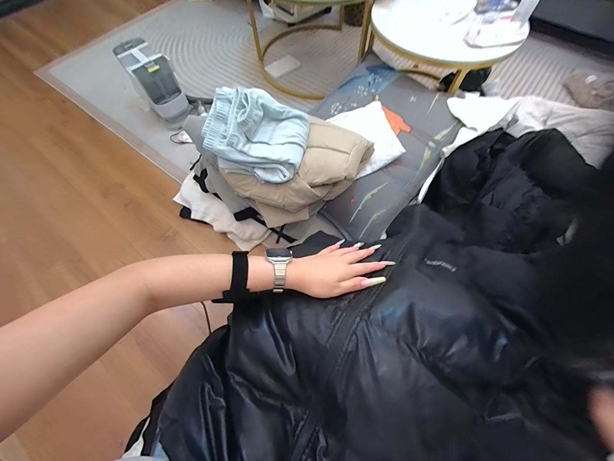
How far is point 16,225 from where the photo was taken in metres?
1.044

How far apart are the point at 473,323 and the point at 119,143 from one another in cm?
142.3

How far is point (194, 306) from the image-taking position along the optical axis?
2.809ft

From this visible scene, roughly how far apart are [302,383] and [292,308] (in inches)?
3.96

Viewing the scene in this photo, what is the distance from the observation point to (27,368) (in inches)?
8.20

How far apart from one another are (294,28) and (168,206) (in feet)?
4.109

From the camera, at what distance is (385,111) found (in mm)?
892

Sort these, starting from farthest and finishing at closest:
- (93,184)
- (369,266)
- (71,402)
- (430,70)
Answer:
(430,70)
(93,184)
(71,402)
(369,266)

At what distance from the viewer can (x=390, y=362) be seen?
334 millimetres

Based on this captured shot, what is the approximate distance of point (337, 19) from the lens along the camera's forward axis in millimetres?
1561

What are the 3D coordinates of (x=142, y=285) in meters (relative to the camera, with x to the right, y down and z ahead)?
(-0.190, 0.063, 0.304)

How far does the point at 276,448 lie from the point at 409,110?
0.973m

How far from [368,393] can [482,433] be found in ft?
0.538

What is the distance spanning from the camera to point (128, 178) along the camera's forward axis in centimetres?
105.0

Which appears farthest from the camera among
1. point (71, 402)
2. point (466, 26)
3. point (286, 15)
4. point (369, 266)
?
point (286, 15)

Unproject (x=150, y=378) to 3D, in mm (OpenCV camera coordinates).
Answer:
(-476, 451, 799)

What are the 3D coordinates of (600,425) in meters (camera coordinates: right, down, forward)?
(0.252, 0.168, 0.226)

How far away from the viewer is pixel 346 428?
327mm

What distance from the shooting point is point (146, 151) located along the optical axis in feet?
3.759

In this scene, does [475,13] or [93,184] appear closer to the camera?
[475,13]

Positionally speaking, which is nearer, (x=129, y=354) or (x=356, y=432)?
(x=356, y=432)

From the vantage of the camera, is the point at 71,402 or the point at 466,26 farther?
the point at 466,26

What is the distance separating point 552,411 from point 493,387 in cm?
6.0
